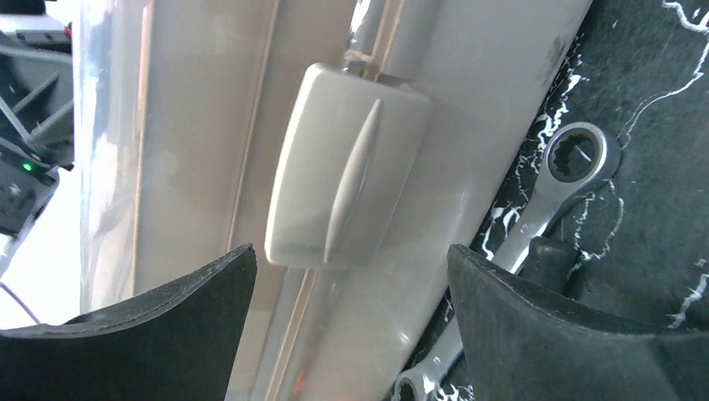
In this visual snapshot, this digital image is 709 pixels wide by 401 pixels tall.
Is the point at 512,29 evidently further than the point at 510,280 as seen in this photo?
Yes

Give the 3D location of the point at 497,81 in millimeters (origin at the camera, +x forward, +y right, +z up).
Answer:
(171, 68, 58)

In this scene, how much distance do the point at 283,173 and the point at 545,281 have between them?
13.1 cm

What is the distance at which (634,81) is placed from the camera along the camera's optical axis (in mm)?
158

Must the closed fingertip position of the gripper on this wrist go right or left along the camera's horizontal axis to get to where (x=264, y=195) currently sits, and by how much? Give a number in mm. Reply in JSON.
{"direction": "left", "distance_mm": 45}

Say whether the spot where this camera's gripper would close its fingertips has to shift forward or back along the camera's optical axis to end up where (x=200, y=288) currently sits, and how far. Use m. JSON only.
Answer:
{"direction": "back", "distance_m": 0.054}

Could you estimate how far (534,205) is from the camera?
188mm

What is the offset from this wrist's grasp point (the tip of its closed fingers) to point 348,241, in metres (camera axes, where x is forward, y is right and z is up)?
(0.020, -0.001, 0.002)

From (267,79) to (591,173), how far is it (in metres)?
0.149

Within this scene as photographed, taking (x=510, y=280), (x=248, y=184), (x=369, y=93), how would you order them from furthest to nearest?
(x=248, y=184) → (x=369, y=93) → (x=510, y=280)

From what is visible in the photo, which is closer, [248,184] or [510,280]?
[510,280]

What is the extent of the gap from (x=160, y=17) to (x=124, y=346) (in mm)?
127

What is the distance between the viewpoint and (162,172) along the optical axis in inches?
6.59

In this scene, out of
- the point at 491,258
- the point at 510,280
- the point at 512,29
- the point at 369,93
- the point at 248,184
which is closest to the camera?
the point at 510,280

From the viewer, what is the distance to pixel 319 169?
0.146m

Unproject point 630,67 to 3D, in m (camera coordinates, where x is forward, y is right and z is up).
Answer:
(0.160, 0.123, 0.061)

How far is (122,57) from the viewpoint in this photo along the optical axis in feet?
0.460

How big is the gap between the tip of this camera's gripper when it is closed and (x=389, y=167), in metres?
0.040

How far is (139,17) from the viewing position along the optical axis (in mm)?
136

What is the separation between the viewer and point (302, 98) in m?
0.135

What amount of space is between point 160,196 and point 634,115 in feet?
0.715

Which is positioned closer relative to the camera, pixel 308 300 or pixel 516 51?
pixel 516 51

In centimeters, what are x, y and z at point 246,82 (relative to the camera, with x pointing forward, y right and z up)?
(15.8, -4.8, 5.3)

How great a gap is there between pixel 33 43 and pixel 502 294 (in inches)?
15.18

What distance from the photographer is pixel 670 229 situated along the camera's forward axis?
0.139 meters

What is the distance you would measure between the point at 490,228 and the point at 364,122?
127 millimetres

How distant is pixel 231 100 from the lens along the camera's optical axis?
0.527 ft
